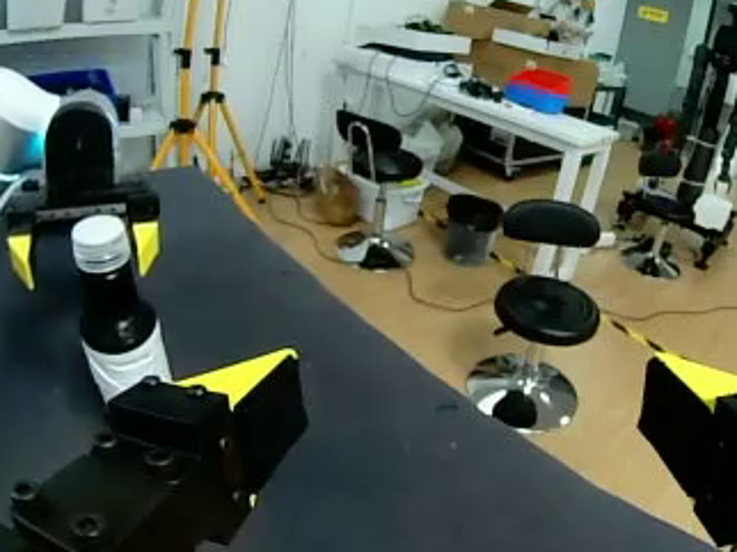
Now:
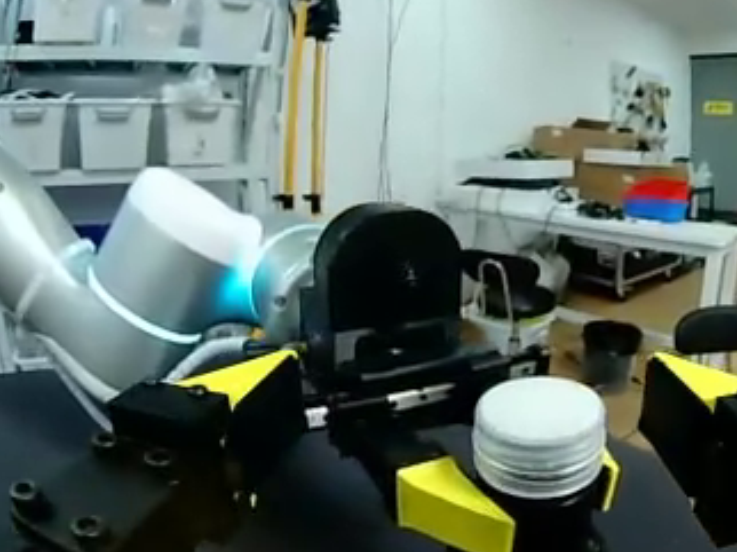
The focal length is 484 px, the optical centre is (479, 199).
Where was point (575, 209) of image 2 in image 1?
[457, 85]
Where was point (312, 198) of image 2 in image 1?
[213, 51]
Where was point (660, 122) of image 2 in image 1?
[587, 16]
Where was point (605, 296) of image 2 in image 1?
[493, 173]
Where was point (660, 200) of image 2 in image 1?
[539, 90]
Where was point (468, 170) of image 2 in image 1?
[368, 35]
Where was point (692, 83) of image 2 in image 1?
out of view
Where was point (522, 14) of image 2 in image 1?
out of view
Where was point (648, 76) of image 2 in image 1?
out of view
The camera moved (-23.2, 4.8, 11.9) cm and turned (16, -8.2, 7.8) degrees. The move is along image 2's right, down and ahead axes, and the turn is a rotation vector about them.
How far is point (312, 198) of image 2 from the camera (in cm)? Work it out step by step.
Match in image 1: (213, 51)
Lens distortion: too large to triangulate
Depth ≈ 193.0 cm
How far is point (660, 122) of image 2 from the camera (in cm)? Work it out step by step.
Match in image 1: (587, 16)
Lens distortion: too large to triangulate
Depth ≈ 461.2 cm
